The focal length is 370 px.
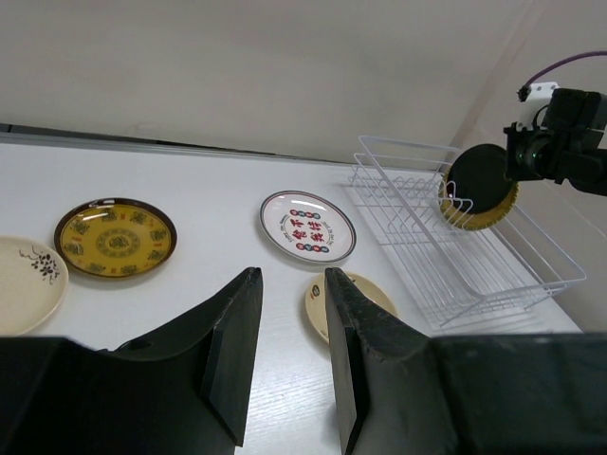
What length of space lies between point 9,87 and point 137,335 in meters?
0.451

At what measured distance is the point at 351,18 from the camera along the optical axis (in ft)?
2.226

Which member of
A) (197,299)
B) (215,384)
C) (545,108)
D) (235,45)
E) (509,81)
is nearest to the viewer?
(215,384)

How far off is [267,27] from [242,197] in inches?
11.70

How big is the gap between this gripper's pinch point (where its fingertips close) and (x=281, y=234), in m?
0.471

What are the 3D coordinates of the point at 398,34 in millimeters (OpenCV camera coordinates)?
(185, -398, 736)

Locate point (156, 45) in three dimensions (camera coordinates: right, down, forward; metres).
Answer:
(-0.242, -0.303, 0.595)

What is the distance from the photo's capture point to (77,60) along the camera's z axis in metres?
0.569

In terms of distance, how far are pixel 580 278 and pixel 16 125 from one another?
108.2 centimetres

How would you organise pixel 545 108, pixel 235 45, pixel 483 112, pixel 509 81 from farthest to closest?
pixel 483 112 → pixel 509 81 → pixel 235 45 → pixel 545 108

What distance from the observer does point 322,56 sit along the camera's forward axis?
71.1 cm

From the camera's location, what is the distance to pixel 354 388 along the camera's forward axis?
2.72 inches

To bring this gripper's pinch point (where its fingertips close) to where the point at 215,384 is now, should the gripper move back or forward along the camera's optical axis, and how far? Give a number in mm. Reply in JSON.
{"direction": "back", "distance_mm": 71}

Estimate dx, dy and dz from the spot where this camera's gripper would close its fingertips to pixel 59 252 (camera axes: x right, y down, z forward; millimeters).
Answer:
(-293, 7, 295)

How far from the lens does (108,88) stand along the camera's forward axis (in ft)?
2.014

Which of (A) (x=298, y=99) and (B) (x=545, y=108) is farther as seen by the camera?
(A) (x=298, y=99)

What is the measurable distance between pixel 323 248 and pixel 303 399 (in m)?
0.261

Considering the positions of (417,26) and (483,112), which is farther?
(483,112)

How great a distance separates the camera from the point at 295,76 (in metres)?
0.721

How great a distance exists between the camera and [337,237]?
0.663 meters

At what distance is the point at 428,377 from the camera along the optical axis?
0.123 ft

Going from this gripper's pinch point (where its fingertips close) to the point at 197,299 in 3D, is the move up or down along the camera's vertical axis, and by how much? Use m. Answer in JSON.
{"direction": "down", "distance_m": 0.069}

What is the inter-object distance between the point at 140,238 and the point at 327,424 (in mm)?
343

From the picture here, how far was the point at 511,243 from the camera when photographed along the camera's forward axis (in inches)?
34.83

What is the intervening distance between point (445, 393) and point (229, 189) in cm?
65.5

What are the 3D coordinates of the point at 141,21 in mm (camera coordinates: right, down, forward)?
(-253, -325, 563)

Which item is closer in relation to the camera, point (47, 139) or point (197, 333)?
point (197, 333)
